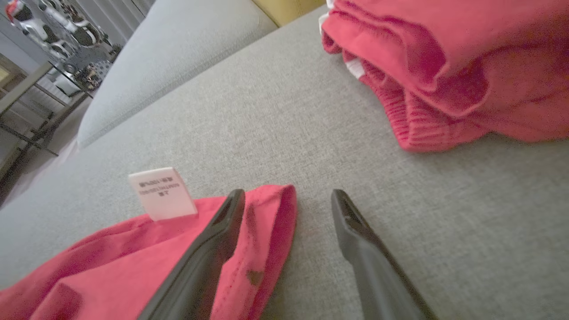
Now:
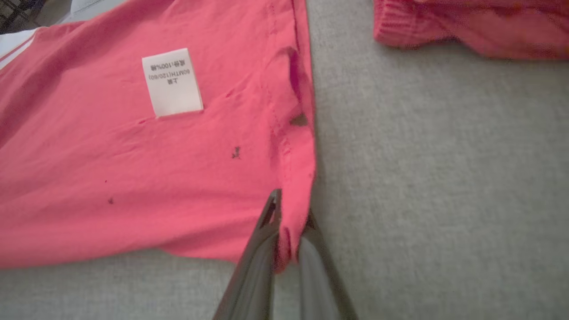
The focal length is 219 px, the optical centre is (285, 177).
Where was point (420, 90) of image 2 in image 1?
[478, 194]
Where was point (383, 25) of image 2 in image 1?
[414, 139]
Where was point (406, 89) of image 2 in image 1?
[461, 197]
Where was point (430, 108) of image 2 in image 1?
[501, 216]
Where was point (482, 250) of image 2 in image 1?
out of view
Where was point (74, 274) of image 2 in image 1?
out of view
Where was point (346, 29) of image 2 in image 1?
[363, 139]
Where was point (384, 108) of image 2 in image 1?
[445, 225]
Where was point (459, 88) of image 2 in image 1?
[521, 184]
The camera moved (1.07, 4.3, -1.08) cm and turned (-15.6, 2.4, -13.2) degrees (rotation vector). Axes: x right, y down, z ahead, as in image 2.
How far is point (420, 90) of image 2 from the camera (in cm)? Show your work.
Same point in image 1: (478, 194)
Lens distortion: small
Corrected for the turn = (478, 194) rotated by (15.6, -2.4, 13.2) degrees = (459, 176)
Parallax in y = 176 - 90 = 86 px
Pixels from centre = 176 - 177 = -1 px
Depth = (focal length * move down - pixels from centre * move ahead) / parallax = (219 * 4.3 - (-1) * (-1.08)) / 86 = (941.7 - 1.08) / 86 = 940.62 / 86 = 10.9 cm
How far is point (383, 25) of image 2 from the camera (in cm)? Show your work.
Same point in image 1: (414, 139)
Lens distortion: small
Corrected for the turn = (414, 139) rotated by (15.6, -2.4, 13.2) degrees = (423, 108)
Parallax in y = 108 - 25 = 83 px
Pixels from centre = 108 - 177 = -69 px
Depth = (focal length * move down - pixels from centre * move ahead) / parallax = (219 * 4.3 - (-69) * (-1.08)) / 83 = (941.7 - 74.52) / 83 = 867.18 / 83 = 10.4 cm
